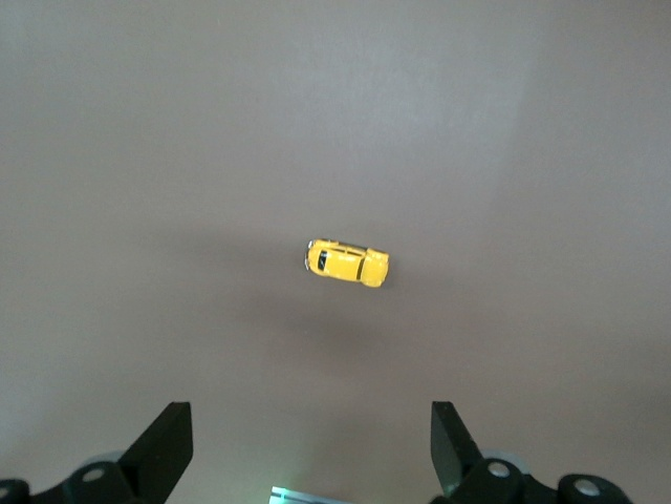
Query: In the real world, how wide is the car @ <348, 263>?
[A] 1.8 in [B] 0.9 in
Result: A
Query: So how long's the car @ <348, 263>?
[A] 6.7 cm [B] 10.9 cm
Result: B
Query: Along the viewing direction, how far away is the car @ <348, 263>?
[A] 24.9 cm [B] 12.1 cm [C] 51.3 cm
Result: C
